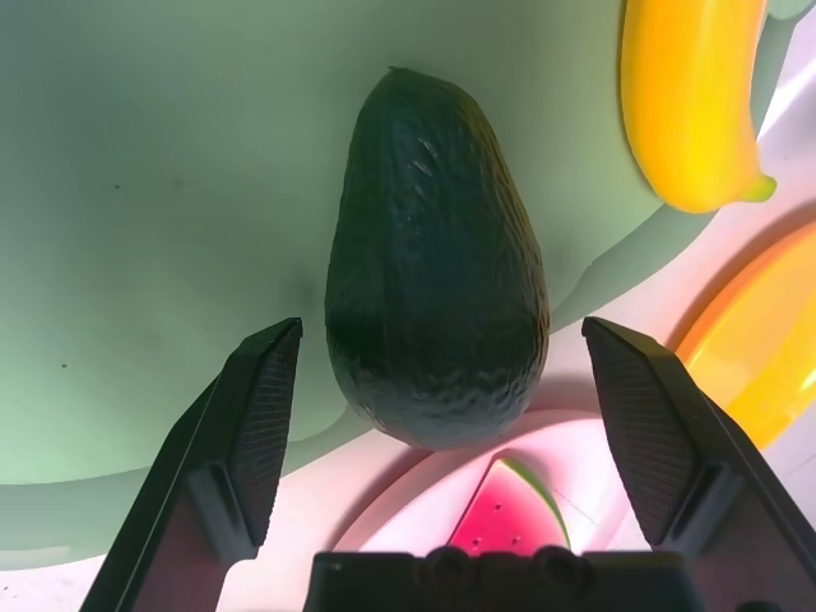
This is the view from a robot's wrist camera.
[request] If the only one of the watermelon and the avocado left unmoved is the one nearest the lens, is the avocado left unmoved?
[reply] yes
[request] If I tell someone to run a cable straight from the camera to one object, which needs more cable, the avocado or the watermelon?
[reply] the watermelon
